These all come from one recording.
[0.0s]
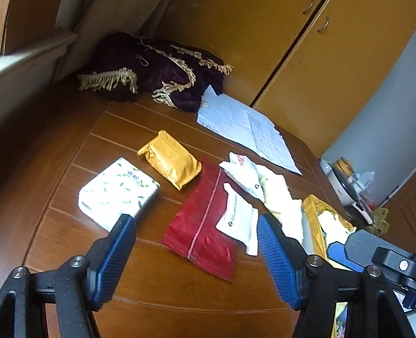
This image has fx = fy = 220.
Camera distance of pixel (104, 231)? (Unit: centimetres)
around 18.5 cm
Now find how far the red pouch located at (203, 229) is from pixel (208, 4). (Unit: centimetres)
around 59.0 cm
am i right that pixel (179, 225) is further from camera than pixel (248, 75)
no
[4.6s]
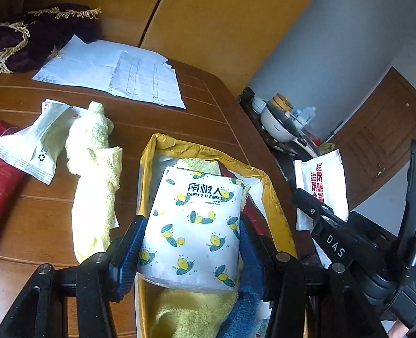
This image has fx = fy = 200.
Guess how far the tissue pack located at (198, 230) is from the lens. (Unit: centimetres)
around 10.0 cm
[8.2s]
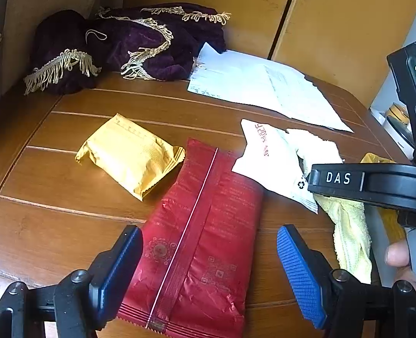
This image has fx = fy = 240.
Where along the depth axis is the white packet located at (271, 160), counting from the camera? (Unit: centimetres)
around 19.4 cm
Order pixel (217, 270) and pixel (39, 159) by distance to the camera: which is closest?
pixel (217, 270)
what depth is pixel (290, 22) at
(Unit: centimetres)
around 48.8 cm
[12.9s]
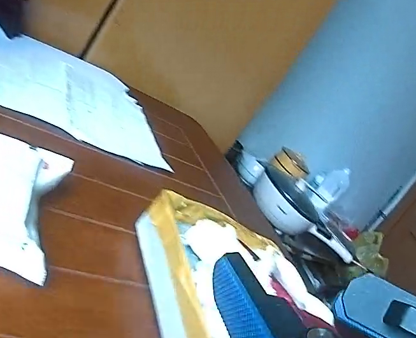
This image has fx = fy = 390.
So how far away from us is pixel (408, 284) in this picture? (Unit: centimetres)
around 250.5 cm
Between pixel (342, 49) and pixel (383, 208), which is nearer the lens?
pixel (342, 49)
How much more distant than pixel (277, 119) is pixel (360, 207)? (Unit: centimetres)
around 76.2 cm
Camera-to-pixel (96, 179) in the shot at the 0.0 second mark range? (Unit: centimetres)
around 19.4 cm
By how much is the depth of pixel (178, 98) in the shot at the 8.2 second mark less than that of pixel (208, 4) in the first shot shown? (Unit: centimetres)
18.5 cm
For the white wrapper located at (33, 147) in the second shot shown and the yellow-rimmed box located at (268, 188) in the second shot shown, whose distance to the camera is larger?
the yellow-rimmed box
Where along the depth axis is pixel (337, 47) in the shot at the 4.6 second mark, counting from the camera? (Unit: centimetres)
around 125.0 cm
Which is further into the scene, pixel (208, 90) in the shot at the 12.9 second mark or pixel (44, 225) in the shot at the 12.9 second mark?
pixel (208, 90) in the shot at the 12.9 second mark
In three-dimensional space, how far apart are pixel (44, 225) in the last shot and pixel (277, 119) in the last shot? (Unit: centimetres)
around 157.0 cm
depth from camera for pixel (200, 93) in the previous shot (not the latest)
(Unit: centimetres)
around 33.1 cm
